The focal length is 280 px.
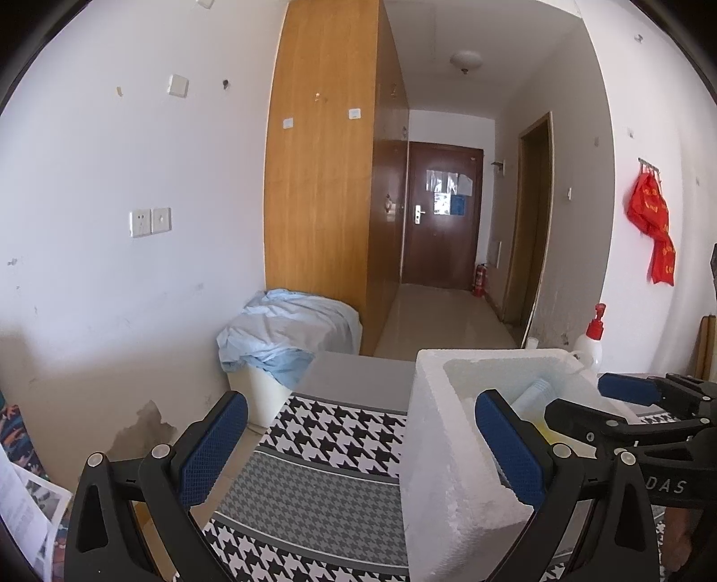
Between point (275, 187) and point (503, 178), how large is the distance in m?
2.769

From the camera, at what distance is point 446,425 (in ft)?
0.501

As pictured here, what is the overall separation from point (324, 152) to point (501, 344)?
205.9 cm

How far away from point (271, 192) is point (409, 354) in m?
1.466

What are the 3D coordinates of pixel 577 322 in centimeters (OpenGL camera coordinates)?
(126.7, -6.1, -124.8)

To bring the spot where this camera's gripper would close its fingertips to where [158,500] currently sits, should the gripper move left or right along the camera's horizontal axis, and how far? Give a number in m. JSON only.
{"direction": "left", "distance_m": 0.050}

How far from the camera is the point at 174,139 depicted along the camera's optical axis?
67.5cm

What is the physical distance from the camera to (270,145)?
1233 mm

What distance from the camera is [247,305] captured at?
1349 millimetres

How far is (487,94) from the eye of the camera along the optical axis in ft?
6.887

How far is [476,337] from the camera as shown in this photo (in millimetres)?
2337

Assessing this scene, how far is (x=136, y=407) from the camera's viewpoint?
682 mm

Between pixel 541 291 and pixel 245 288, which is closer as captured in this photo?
pixel 245 288

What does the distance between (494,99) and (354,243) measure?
108.24 inches

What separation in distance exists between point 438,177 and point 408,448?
374.6cm

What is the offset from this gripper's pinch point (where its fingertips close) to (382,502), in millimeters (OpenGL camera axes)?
(24, -171, -116)

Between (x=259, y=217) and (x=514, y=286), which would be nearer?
(x=259, y=217)

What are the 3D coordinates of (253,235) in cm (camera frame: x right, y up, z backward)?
(-55.6, 39.6, -132.6)

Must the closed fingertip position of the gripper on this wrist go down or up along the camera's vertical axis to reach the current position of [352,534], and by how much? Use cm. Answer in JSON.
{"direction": "down", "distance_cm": 18.5}

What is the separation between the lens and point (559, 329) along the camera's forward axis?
1.465 metres

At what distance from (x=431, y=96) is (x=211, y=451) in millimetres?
3699

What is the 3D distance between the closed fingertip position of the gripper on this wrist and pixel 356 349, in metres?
1.284

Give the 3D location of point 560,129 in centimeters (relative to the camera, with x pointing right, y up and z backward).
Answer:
(142.4, 129.9, -123.8)

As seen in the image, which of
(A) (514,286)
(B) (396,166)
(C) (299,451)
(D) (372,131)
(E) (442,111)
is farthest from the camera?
(E) (442,111)

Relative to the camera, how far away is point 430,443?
173 millimetres

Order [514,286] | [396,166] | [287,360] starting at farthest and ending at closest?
1. [514,286]
2. [396,166]
3. [287,360]

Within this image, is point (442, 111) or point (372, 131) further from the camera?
point (442, 111)
